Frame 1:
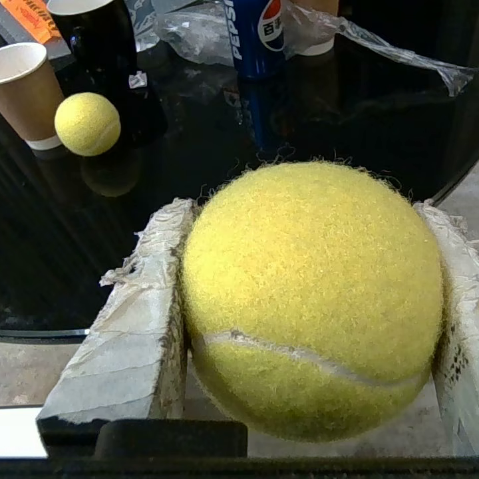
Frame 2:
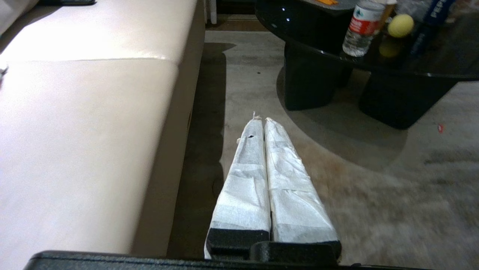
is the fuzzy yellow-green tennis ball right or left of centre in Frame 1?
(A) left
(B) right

A

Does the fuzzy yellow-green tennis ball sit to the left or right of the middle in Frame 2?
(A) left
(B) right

B

